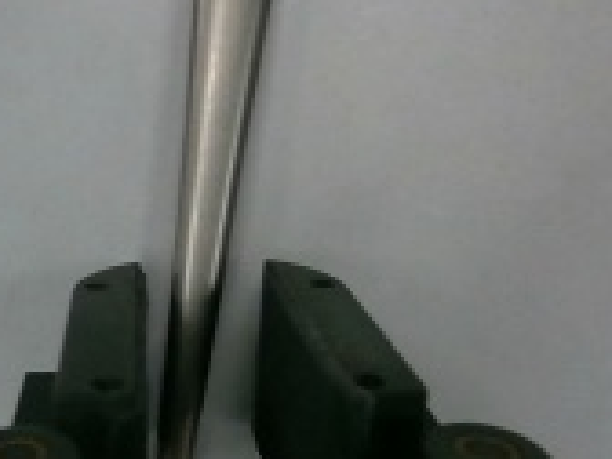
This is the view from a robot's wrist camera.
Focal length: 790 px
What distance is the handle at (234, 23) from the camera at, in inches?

4.3 inches

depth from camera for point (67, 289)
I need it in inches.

4.1 inches

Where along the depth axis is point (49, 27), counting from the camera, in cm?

10.5 centimeters

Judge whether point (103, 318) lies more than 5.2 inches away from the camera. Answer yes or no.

no

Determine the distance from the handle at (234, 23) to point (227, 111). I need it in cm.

1.2 centimeters

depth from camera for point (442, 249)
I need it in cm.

11.5 centimeters

